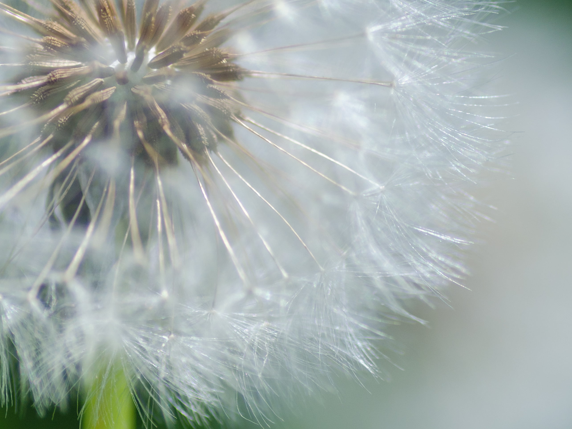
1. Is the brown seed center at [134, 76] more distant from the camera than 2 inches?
yes
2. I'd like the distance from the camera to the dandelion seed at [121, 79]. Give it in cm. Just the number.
7.9
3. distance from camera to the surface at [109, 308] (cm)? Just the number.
7.4
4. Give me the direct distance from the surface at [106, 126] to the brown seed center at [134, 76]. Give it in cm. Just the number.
0.4
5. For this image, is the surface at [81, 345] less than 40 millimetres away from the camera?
no
